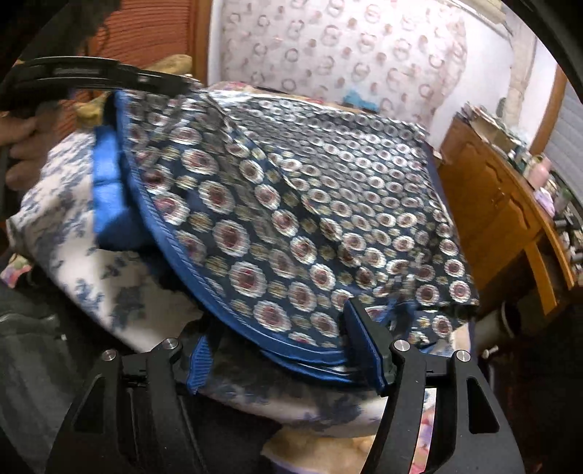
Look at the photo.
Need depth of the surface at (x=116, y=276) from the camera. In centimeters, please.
Estimated at 12.4 cm.
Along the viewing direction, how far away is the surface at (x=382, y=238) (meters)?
Around 0.159 m.
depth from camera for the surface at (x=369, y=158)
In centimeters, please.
Roughly 21.7 cm.
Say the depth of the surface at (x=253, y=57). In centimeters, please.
Somewhere near 160.0 cm.
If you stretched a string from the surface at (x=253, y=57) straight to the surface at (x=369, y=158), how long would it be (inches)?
Just about 87.4 in.
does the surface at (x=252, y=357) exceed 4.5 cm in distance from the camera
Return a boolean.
true
